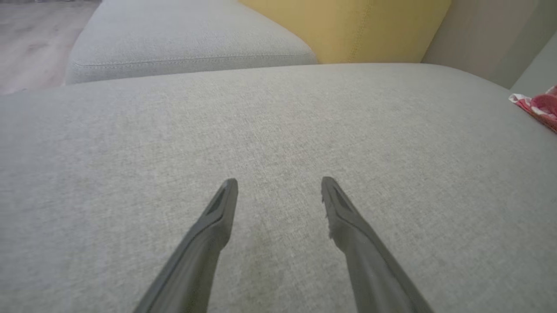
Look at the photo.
1. Can you estimate how far the surface at column 483, row 283 is from the surface at column 418, row 203? Answer in meters.
Around 0.053 metres, point to point.
2. Depth of the surface at column 483, row 283 from the viewer? Answer in meters.
It's roughly 0.110 metres from the lens.
3. If I'm looking through this camera, how far away is the surface at column 123, row 171? Answer in meters.
Around 0.132 metres.
4. Check whether the surface at column 52, row 39 lies at a greater depth than the surface at column 76, row 247. (Y/N)
Y.
5. Of the surface at column 418, row 203 and the surface at column 512, row 60, which has the smaller depth?
It's the surface at column 418, row 203.
